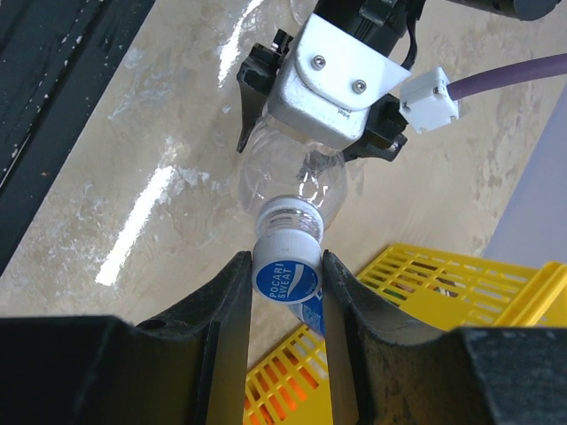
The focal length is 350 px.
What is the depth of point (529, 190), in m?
0.694
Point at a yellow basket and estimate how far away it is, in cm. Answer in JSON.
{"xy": [447, 289], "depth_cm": 41.7}
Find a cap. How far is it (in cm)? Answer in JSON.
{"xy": [286, 257], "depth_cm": 13.0}
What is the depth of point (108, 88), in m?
0.325
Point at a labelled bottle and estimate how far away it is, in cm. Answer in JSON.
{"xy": [292, 185], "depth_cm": 16.4}
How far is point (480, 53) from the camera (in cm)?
56.9
